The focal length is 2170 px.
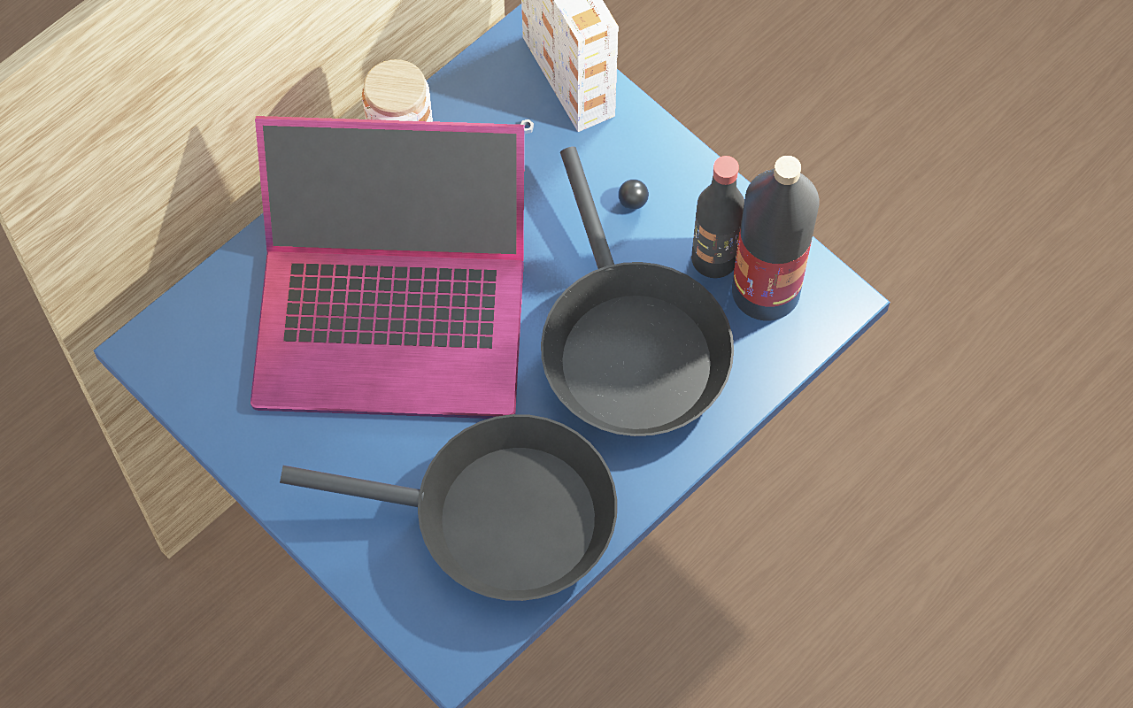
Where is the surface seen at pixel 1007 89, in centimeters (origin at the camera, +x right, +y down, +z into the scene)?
(80.1, -48.0, 395.0)

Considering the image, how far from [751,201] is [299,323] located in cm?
60.3

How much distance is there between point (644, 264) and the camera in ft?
9.019

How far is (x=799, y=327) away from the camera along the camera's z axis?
9.057 feet

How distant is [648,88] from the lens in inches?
155.62

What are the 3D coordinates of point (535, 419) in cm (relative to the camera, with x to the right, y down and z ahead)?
(-3.7, 8.0, 265.9)

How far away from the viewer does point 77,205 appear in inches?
103.36

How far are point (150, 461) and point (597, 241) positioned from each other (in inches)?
34.94

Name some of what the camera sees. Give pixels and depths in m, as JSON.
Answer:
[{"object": "laptop", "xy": [390, 267], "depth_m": 2.784}, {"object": "ball", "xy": [633, 194], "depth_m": 2.801}]

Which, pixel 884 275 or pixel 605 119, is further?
pixel 884 275

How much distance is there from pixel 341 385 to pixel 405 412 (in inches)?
3.53

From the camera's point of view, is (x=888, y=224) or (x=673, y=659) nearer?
(x=673, y=659)

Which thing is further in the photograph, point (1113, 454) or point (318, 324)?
point (1113, 454)

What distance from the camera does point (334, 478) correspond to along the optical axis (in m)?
2.604

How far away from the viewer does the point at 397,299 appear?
2764 millimetres

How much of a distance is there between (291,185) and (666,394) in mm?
537

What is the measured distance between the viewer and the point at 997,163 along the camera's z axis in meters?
3.883

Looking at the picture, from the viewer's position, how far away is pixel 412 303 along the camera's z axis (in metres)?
2.761
